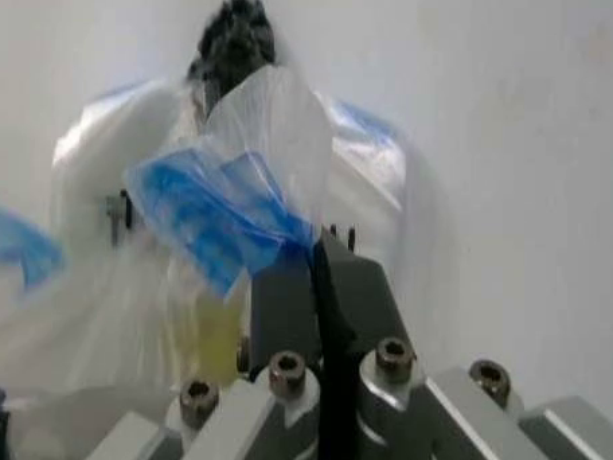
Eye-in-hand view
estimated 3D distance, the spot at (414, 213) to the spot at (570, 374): 17.1 centimeters
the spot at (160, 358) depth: 42.3 centimeters
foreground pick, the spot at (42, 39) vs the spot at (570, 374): The spot at (570, 374)
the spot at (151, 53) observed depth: 45.5 centimeters
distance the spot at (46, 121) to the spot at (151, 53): 14.9 centimeters
